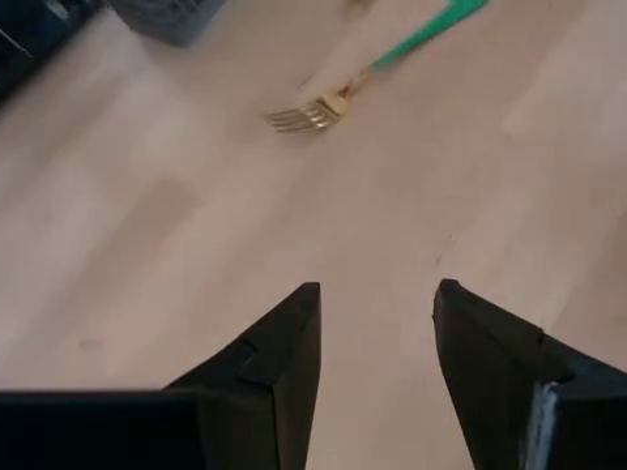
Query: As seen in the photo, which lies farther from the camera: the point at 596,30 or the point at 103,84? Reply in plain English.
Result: Of the point at 596,30 and the point at 103,84, the camera is farther from the point at 103,84.
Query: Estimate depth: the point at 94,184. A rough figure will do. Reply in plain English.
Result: The depth of the point at 94,184 is 14 in.
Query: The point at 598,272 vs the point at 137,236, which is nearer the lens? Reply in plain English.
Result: Comparing the point at 598,272 and the point at 137,236, the smaller distance from the camera belongs to the point at 598,272.
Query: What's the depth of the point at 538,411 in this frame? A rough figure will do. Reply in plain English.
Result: The camera sees the point at 538,411 at a depth of 2 in.
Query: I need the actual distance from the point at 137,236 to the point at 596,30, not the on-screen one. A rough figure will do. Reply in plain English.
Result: A string stretched from the point at 137,236 to the point at 596,30 would measure 15 in.
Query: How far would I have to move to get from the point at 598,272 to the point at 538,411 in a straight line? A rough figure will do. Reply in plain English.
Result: The straight-line distance between the point at 598,272 and the point at 538,411 is 9 in.
